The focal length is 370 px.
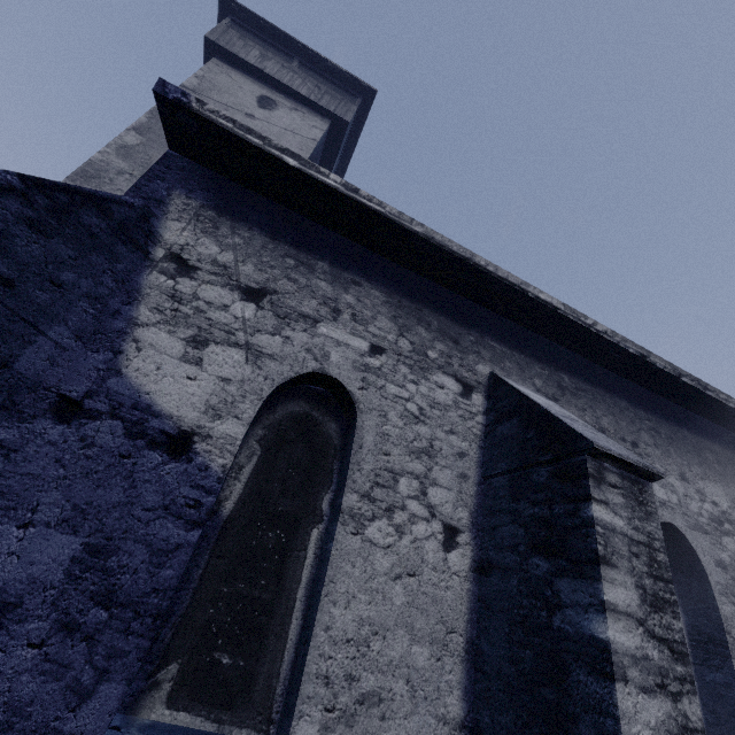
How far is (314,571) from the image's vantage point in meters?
3.02

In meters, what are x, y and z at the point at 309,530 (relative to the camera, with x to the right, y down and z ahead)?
(-0.49, 1.39, 3.13)

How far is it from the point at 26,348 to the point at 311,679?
2.95 m

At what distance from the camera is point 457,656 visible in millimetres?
2838

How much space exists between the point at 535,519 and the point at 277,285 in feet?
10.1

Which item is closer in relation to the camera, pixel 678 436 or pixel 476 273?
pixel 476 273

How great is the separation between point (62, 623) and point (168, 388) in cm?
153

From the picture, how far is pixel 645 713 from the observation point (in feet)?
6.32

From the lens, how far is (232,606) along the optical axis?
2721 mm

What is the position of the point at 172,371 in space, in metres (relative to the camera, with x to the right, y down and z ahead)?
(-1.57, 0.03, 2.96)

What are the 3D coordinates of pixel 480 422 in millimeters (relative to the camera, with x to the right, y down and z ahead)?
(1201, 579, 3900)

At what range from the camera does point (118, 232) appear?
3059 mm

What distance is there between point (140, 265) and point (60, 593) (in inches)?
97.5

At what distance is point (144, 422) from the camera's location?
2725 millimetres

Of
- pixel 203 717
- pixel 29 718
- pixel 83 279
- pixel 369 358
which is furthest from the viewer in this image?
pixel 369 358

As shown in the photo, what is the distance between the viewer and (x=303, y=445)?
3.42 metres

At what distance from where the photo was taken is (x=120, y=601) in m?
2.26

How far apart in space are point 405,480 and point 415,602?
0.93 m

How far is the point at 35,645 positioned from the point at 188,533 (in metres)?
0.89

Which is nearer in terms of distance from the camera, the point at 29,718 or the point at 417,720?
the point at 29,718

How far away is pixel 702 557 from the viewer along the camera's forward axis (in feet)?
14.0

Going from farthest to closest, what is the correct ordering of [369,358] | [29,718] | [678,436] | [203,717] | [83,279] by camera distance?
[678,436] → [369,358] → [83,279] → [203,717] → [29,718]

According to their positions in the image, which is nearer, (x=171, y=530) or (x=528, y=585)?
(x=171, y=530)
